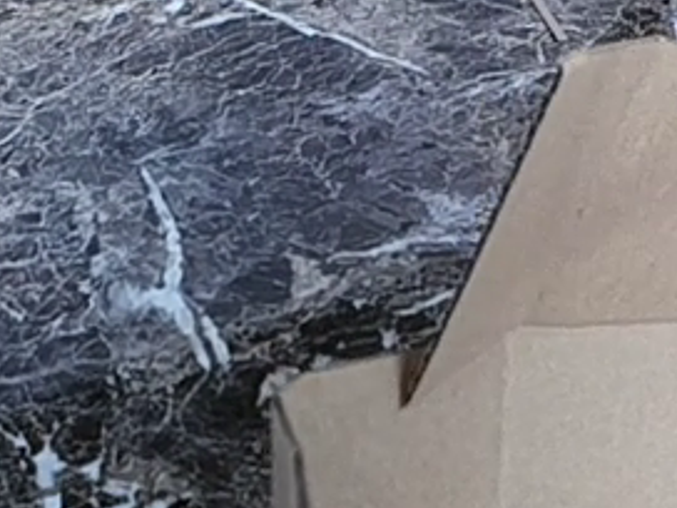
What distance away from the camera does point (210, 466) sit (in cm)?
21.5

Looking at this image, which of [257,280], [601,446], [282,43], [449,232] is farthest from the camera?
[282,43]

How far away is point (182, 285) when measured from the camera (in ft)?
0.792

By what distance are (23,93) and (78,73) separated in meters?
0.020

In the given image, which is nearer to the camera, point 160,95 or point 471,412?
point 471,412

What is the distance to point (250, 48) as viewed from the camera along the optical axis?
0.963 feet

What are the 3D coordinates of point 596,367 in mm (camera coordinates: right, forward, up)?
(50, 161, -21)

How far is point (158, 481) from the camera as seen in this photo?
0.211 m

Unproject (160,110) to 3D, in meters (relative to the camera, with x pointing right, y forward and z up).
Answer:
(-0.057, 0.273, 0.047)

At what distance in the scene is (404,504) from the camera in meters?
0.126

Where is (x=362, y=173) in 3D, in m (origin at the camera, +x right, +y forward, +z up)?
(0.008, 0.273, 0.026)

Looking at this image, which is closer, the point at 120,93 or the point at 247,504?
the point at 247,504

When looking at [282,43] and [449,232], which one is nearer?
[449,232]

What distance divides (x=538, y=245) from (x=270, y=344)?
11.5cm

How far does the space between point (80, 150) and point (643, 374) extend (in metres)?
0.179

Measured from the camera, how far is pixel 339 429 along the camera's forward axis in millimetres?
114

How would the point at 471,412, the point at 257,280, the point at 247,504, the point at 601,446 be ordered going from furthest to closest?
the point at 257,280 → the point at 247,504 → the point at 601,446 → the point at 471,412

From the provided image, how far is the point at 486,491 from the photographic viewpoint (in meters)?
0.146

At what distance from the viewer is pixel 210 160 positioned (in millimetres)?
265

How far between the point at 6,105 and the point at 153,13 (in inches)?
2.52

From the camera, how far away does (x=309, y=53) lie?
11.70 inches

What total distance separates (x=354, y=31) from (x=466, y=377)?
197mm

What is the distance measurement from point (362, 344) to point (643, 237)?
108mm
